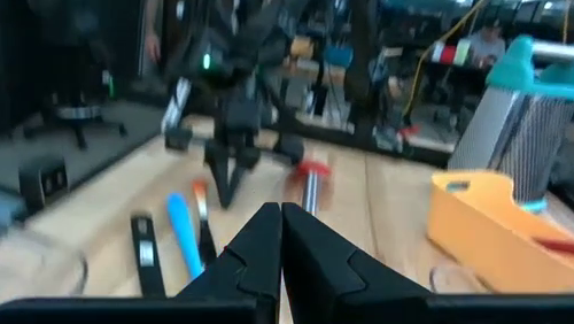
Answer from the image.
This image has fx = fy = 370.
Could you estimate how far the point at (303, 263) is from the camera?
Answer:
7.7 centimeters from the camera.
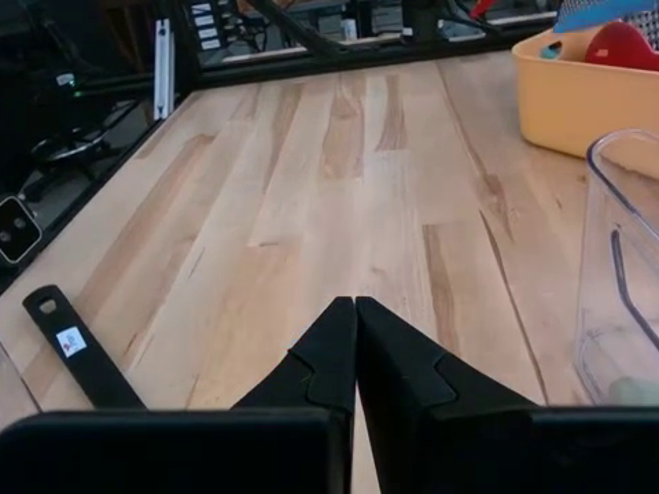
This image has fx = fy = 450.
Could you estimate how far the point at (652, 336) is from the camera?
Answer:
22.6 centimeters from the camera.
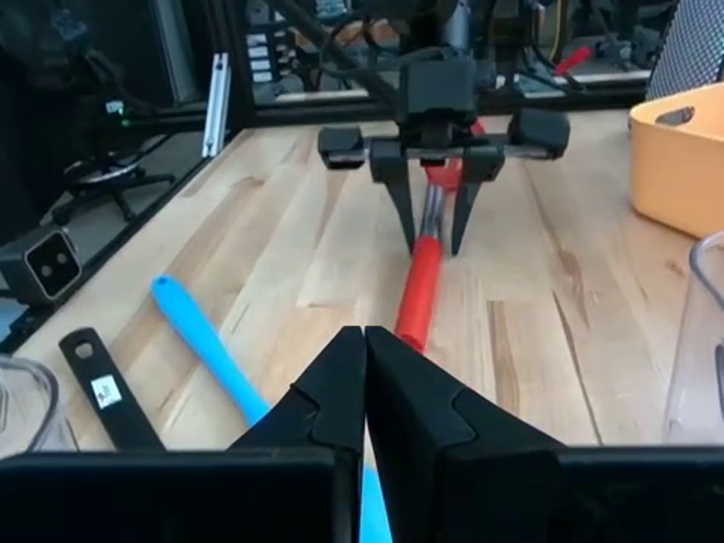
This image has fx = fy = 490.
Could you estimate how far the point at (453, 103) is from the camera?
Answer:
32.7 centimeters from the camera.
